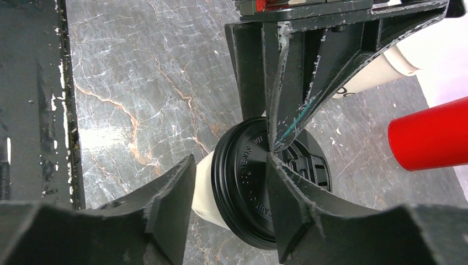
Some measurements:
(1) What's the lateral misalignment of the black lid seen at column 239, row 155 relative to the jaws?
Solution: 0.006 m to the right.
(2) i need the depth for the black lid seen at column 239, row 155
Solution: 0.153 m.
